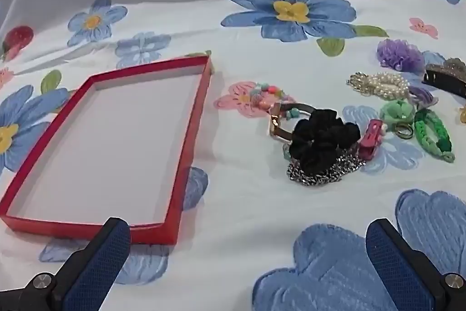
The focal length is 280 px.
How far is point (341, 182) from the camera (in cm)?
23.8
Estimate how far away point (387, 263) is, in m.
0.085
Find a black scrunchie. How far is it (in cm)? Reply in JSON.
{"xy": [318, 136], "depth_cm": 25.1}
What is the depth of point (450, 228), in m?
0.174
